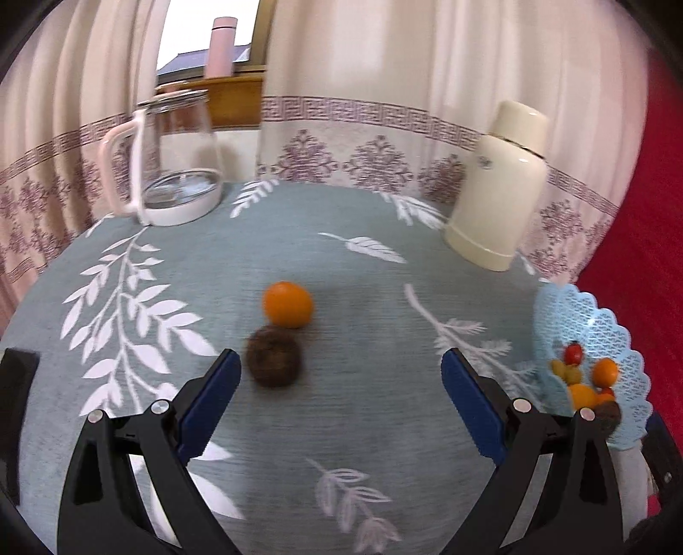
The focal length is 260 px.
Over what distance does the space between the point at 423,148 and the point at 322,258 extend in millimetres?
355

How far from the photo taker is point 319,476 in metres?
0.124

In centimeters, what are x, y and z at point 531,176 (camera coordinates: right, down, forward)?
(25.7, -13.7, 26.1)

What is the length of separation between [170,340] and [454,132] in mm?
620

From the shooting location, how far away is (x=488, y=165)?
282 millimetres

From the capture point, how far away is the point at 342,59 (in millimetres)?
368

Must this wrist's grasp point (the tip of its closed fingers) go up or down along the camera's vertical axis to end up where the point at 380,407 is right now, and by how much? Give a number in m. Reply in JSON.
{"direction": "down", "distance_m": 0.054}

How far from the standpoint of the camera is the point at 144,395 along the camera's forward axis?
0.451 ft

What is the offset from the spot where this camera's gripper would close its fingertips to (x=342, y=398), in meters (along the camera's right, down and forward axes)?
(0.003, 0.048, 0.040)

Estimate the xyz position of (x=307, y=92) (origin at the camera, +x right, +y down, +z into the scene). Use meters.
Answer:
(-0.059, -0.350, 0.399)

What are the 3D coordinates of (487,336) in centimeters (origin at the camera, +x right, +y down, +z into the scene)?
(15.0, 5.7, 23.1)

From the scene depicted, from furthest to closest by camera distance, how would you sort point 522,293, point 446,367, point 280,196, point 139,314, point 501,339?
1. point 280,196
2. point 522,293
3. point 501,339
4. point 139,314
5. point 446,367

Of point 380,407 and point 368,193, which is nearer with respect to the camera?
point 380,407

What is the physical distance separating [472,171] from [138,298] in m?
0.436

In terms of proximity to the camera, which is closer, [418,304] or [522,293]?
[418,304]

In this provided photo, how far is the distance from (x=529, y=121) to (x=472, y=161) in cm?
11.1

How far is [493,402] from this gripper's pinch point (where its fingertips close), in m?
0.081

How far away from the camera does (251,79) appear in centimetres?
39.7

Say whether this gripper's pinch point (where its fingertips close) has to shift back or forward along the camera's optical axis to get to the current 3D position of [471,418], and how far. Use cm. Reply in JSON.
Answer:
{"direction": "back", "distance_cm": 5.5}

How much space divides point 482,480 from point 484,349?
12.7 cm

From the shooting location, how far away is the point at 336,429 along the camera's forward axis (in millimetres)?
152

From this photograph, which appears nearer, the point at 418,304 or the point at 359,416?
the point at 359,416

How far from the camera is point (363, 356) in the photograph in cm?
20.1

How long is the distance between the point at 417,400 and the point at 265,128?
1.568ft

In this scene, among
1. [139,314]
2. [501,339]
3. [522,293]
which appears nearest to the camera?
[139,314]

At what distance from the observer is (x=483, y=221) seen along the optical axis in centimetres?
32.0

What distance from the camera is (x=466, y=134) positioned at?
46.5 centimetres
